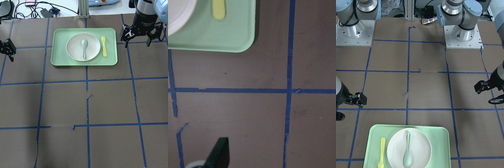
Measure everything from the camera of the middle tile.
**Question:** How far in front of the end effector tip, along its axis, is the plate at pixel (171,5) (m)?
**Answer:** 0.188 m

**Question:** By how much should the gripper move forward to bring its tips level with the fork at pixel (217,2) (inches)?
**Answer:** 7.6 in

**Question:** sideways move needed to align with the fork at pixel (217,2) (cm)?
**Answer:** Left: 10.9 cm

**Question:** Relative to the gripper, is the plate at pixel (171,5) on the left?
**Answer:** Yes

